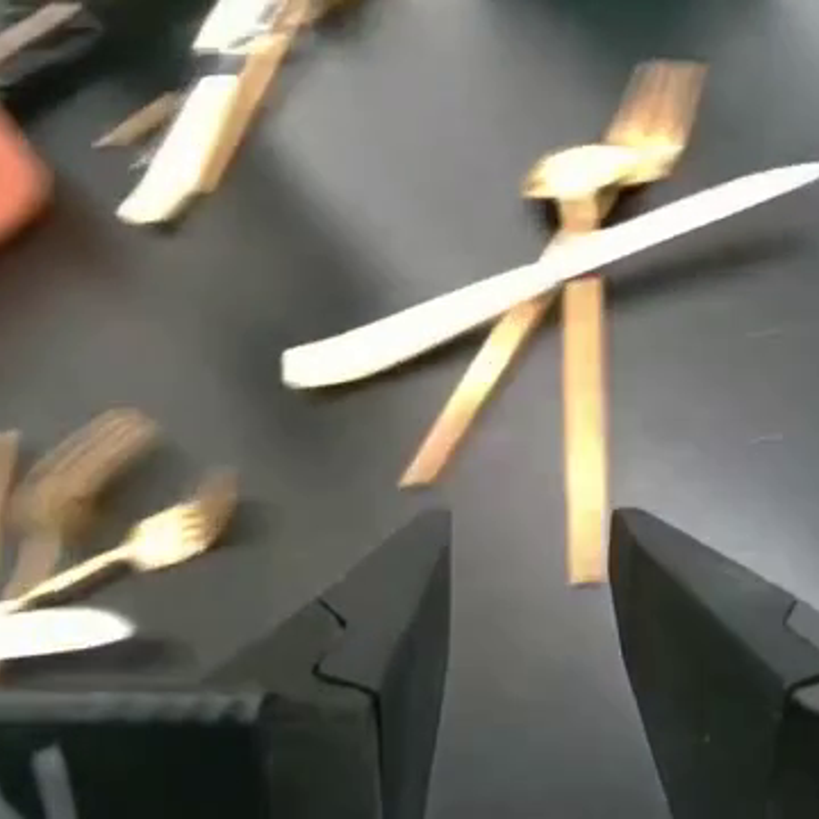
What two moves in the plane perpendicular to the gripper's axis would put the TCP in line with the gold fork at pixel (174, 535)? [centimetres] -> Move 13.0 cm left and 9.7 cm down.
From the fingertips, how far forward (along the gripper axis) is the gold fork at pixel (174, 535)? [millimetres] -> About 168 mm.
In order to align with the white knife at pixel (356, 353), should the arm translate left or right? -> Confirmed: left.
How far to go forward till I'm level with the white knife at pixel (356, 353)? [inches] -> Something like 8.1 in.
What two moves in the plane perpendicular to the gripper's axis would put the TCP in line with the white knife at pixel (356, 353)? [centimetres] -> It's 5.7 cm left and 3.1 cm down.
